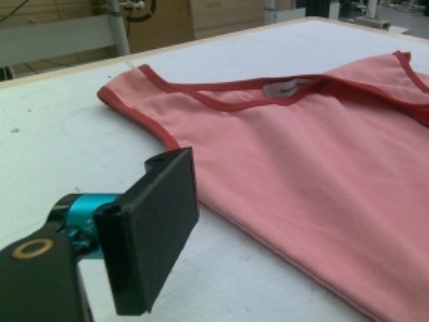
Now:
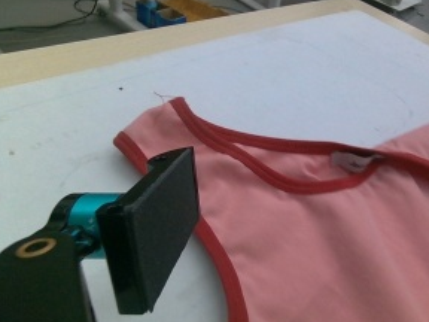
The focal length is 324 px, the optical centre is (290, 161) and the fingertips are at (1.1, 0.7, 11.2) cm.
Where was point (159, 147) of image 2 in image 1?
[132, 97]
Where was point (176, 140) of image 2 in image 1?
[143, 91]
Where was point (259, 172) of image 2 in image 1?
[205, 101]
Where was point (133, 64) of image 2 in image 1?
[120, 64]
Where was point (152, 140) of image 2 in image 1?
[127, 92]
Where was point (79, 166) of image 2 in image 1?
[76, 113]
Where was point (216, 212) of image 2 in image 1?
[172, 124]
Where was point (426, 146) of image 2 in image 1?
[343, 73]
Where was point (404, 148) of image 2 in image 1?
[323, 74]
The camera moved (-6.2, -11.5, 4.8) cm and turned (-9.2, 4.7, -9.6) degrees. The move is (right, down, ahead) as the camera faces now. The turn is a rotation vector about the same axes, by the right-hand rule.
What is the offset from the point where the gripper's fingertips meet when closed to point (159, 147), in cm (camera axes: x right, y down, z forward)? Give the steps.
Match in image 1: (132, 97)
Lens distortion: small
Corrected for the turn = (132, 97) rotated by (9.2, -4.7, 9.6) degrees = (107, 5)
Shift in y = 5 − 147 = -142 px
Pixels from centre = 5 − 161 = -156 px
Depth = (focal length × move down − pixels from centre × move ahead) ÷ shift = (324 × (-11.5) − (-156) × 4.8) ÷ (-142) = (-3726 − (-748.8)) ÷ (-142) = -2977.2 ÷ (-142) = 21.0 cm
Right of the camera = (x − centre x) × depth ÷ focal length = (159 − 290) × 21.0 ÷ 324 = -8.5 cm
Down from the camera = (y − centre y) × depth ÷ focal length = (147 − 161) × 21.0 ÷ 324 = -0.9 cm
From the fingertips = (right, down, depth) − fingertips = (-8.5, -0.9, 21.0) − (1.1, 0.7, 11.2) = (-9.6, -1.6, 9.8) cm
Is that point where the fingertips would close? no
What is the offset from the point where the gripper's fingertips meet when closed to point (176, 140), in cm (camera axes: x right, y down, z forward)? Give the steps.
Match in image 1: (143, 91)
Lens distortion: small
Corrected for the turn = (143, 91) rotated by (9.2, -4.7, 9.6) degrees = (120, 1)
Shift in y = 1 − 140 = -139 px
Pixels from centre = 1 − 161 = -160 px
Depth = (focal length × move down − pixels from centre × move ahead) ÷ shift = (324 × (-11.5) − (-160) × 4.8) ÷ (-139) = (-3726 − (-768)) ÷ (-139) = -2958 ÷ (-139) = 21.3 cm
Right of the camera = (x − centre x) × depth ÷ focal length = (176 − 290) × 21.3 ÷ 324 = -7.5 cm
Down from the camera = (y − centre y) × depth ÷ focal length = (140 − 161) × 21.3 ÷ 324 = -1.4 cm
From the fingertips = (right, down, depth) − fingertips = (-7.5, -1.4, 21.3) − (1.1, 0.7, 11.2) = (-8.6, -2.1, 10.1) cm
Is that point where the fingertips would close? no
